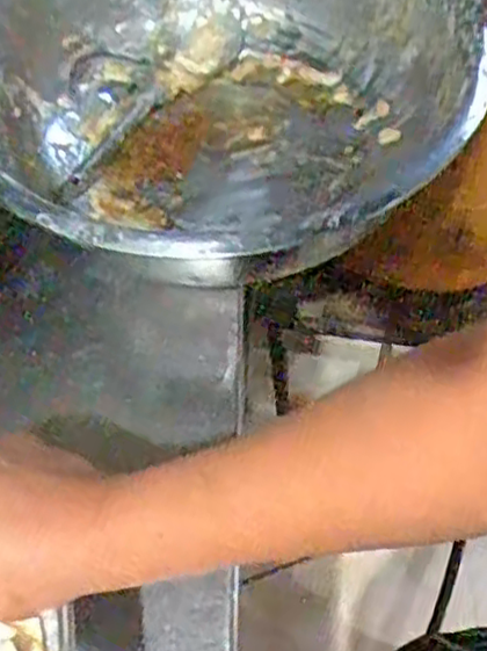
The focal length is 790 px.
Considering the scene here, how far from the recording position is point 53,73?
0.602 meters

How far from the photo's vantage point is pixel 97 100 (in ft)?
2.052

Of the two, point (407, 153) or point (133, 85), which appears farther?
point (133, 85)

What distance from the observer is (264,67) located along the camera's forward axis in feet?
2.095

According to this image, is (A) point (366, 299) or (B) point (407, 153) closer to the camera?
(A) point (366, 299)

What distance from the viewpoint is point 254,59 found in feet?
2.105

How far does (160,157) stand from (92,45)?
11.1 cm

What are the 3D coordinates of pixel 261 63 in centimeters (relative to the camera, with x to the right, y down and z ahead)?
(1.5, -21.0, 63.9)

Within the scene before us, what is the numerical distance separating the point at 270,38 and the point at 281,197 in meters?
0.159

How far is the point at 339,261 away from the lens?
0.427 metres

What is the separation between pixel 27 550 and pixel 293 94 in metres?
0.425

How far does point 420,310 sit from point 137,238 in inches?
6.23

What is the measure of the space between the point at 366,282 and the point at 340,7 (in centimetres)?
28.1

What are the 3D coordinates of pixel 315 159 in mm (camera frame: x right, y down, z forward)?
(54, -122, 586)

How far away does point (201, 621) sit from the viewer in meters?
0.418

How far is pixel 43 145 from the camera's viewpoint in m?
0.588

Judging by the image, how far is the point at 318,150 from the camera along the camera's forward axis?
1.933 ft

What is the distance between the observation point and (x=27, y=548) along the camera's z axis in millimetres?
311

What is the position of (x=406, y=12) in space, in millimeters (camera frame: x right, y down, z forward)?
(117, -225, 571)

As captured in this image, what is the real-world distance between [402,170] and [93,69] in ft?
0.839

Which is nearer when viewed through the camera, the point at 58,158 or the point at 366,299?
the point at 366,299

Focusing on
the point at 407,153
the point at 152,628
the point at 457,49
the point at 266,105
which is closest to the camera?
the point at 152,628

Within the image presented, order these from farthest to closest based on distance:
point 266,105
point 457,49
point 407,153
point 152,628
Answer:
1. point 266,105
2. point 407,153
3. point 457,49
4. point 152,628
